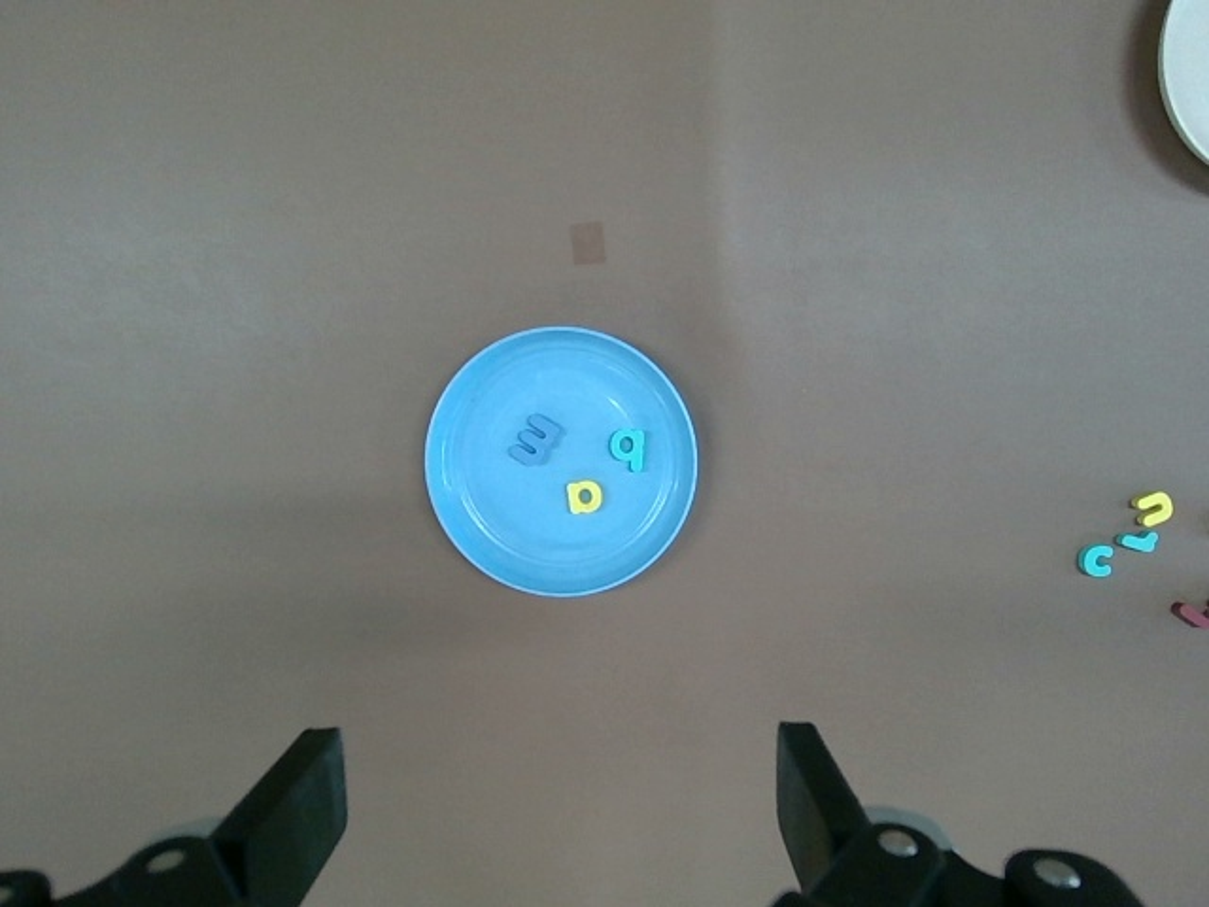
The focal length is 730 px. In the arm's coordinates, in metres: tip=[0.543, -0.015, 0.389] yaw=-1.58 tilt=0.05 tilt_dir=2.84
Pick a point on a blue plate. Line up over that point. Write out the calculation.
Blue plate: pixel (510, 537)
Where the gripper would land: (604, 476)
Error right in the image: about -0.071 m
Error up in the image: about -0.046 m
Image right, in the arm's axes = (cos(yaw), sin(yaw)) = (cos(-1.58), sin(-1.58)) = (-0.009, -1.000)
Image up, in the arm's axes = (-sin(yaw), cos(yaw)) = (1.000, -0.009)
Move = error right * image right + error up * image up = -0.071 * (-0.009, -1.000) + (-0.046) * (1.000, -0.009) = (-0.045, 0.071) m
Target = tip + move = (0.543, -0.015) + (-0.045, 0.071) = (0.498, 0.056) m
Length of the move = sqrt((-0.045)^2 + 0.071^2) = 0.084 m
Already lined up (within 0.02 m)? 0.084 >= 0.02, so no
